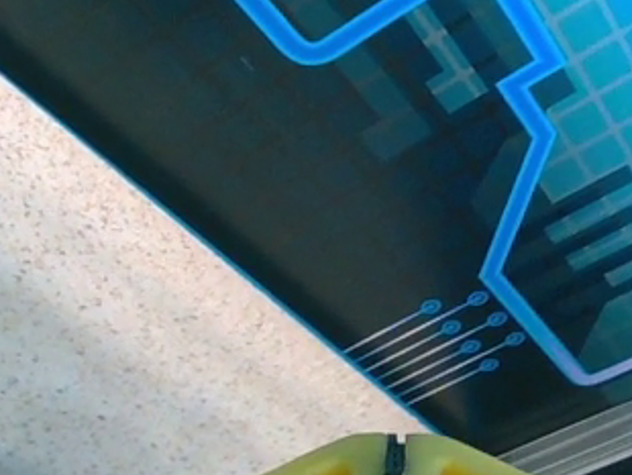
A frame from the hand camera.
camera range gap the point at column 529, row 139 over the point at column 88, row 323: 11.7 centimetres
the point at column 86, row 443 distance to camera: 43.1 centimetres
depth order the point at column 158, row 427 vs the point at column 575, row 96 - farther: The point at column 575, row 96
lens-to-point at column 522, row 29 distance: 52.5 centimetres
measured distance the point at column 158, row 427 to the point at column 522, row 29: 34.6 centimetres
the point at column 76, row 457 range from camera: 42.1 centimetres
